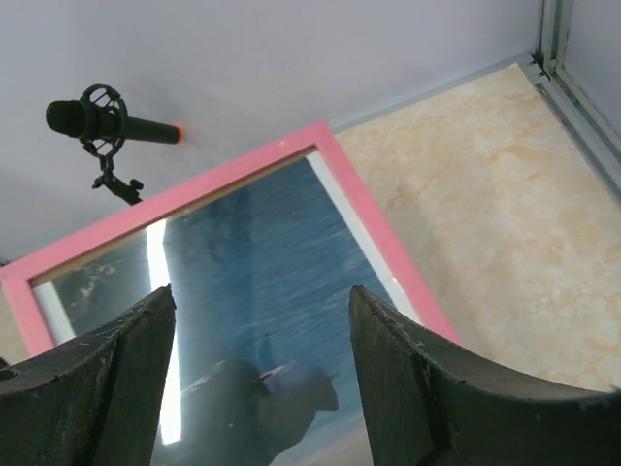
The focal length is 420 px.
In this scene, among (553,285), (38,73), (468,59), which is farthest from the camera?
(468,59)

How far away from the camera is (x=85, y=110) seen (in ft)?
1.73

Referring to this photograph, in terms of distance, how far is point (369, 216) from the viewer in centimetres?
38.8

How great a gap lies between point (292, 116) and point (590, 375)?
54.7cm

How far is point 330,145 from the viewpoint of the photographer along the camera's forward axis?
1.340 feet

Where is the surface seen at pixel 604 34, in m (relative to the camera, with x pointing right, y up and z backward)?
(0.363, 0.246, -0.551)

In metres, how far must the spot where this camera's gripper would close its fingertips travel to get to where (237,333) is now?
0.22

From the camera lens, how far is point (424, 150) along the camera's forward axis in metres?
0.65

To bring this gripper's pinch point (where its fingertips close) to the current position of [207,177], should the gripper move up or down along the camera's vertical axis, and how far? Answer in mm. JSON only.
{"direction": "up", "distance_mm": 73}

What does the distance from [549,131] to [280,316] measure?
1.518ft

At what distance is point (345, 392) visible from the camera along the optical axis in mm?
340

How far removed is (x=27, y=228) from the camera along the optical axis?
2.823ft

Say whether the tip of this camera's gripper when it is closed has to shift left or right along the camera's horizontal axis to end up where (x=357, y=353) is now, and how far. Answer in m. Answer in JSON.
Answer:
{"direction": "right", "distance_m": 0.032}

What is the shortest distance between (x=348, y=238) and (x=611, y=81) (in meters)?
0.44

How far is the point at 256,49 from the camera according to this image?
62.3cm

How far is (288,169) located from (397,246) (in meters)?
0.12

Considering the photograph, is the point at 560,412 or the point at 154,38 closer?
the point at 560,412

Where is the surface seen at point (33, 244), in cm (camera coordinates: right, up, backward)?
(-63.3, -2.5, -90.0)

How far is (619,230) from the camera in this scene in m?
0.49

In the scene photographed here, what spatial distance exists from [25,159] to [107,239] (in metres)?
0.51

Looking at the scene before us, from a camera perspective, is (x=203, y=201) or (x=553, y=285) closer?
(x=203, y=201)

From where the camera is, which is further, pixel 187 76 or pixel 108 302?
pixel 187 76

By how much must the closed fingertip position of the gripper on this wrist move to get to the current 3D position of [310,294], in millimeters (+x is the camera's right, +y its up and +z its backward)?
(16, -32, -218)

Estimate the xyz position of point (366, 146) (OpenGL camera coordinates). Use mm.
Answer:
(89, 141, -695)

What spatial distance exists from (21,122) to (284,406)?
2.137 ft

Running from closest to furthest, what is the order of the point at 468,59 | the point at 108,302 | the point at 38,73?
the point at 108,302 → the point at 38,73 → the point at 468,59

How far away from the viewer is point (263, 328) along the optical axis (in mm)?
356
